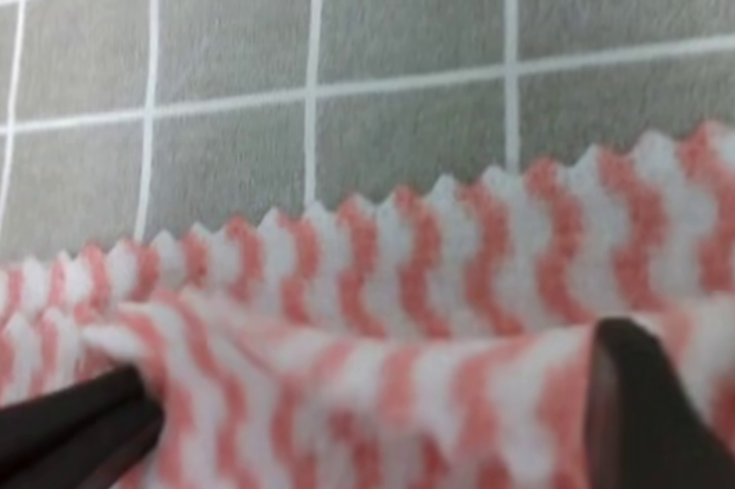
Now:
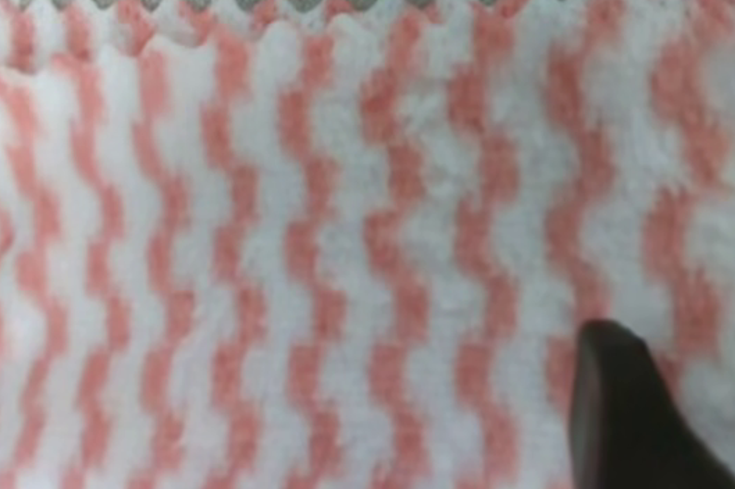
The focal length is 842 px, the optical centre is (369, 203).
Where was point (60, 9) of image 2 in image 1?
[178, 239]
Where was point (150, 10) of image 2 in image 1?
[255, 225]
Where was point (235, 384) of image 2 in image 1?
out of view
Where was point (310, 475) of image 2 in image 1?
out of view
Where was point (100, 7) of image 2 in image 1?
[213, 229]
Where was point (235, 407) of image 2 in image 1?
out of view
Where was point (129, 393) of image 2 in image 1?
out of view
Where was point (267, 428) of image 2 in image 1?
out of view
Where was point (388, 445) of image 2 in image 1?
out of view
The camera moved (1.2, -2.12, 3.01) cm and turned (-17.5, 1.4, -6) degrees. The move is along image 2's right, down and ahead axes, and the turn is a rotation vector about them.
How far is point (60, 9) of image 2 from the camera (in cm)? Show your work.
Match in image 1: (178, 239)
Lens distortion: small
Corrected for the turn = (178, 239) rotated by (17.5, -1.4, 6) degrees = (159, -46)
Disparity in x = 159 - 60 = 99 px
Pixels from centre = 159 - 369 = -210 px
Depth = (focal length * move right - pixels from centre * move ahead) / disparity = (842 * 1.2 - (-210) * 3.01) / 99 = (1010.4 - (-632.1)) / 99 = 1642.5 / 99 = 16.6 cm
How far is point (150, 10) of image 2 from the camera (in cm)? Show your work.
Match in image 1: (255, 225)
Lens distortion: small
Corrected for the turn = (255, 225) rotated by (17.5, -1.4, 6) degrees = (241, -52)
Disparity in x = 241 - 150 = 91 px
Pixels from centre = 241 - 369 = -128 px
Depth = (focal length * move right - pixels from centre * move ahead) / disparity = (842 * 1.2 - (-128) * 3.01) / 91 = (1010.4 - (-385.28)) / 91 = 1395.68 / 91 = 15.3 cm
